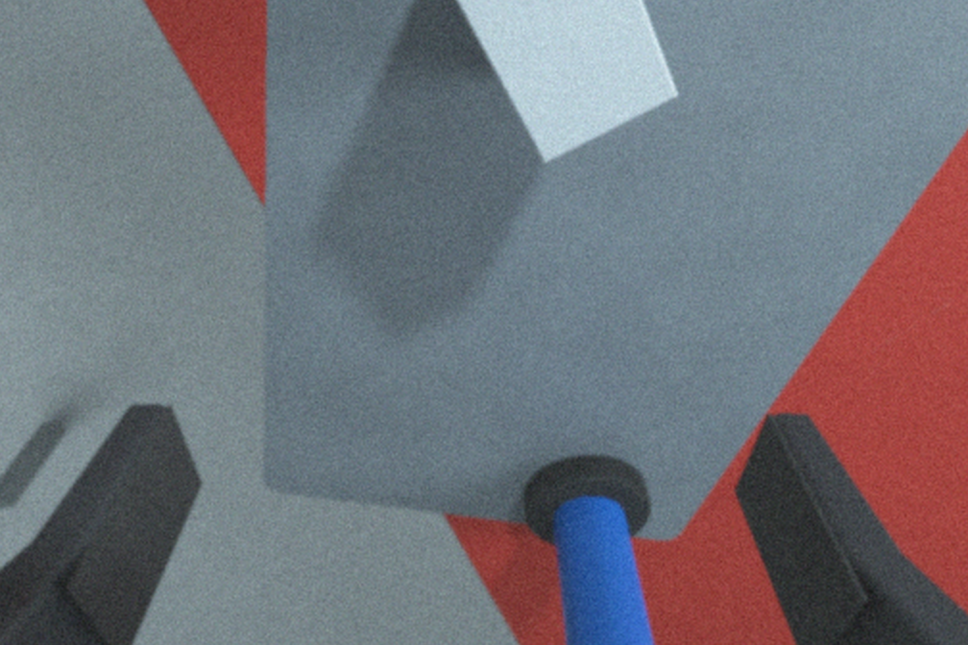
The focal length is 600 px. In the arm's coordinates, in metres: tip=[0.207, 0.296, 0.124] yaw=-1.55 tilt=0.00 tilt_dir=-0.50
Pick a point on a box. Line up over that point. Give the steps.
Box: pixel (556, 4)
Going straight down, the gripper lands at: (473, 89)
Gap right in the picture ≈ 0.022 m
Gap up in the picture ≈ 0.054 m
Picture right, in the arm's axes = (cos(yaw), sin(yaw)) = (cos(-1.55), sin(-1.55)) = (0.021, -1.000)
Picture up, in the arm's axes = (-sin(yaw), cos(yaw)) = (1.000, 0.021)
Move = gap right × picture right + gap up × picture up = 0.022 × (0.021, -1.000) + 0.054 × (1.000, 0.021) = (0.054, -0.021) m
Goal = tip + move = (0.207, 0.296) + (0.054, -0.021) = (0.261, 0.275) m
Distance to move = √(0.054² + (-0.021)²) = 0.058 m
Lined up before moving (within 0.02 m)? 0.058 ≥ 0.02, so no
